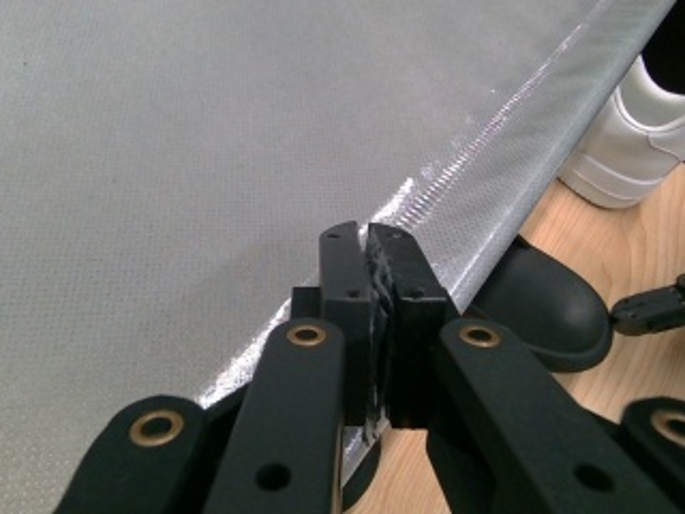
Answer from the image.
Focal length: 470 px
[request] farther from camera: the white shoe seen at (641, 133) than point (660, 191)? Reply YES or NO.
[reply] NO
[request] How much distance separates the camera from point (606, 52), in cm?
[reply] About 19.3 cm from the camera.
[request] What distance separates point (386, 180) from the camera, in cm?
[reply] It's 15.1 cm away.
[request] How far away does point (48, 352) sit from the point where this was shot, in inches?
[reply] Its depth is about 3.7 in.
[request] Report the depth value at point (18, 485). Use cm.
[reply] About 8.2 cm.
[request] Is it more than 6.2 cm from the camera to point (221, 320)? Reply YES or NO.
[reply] YES
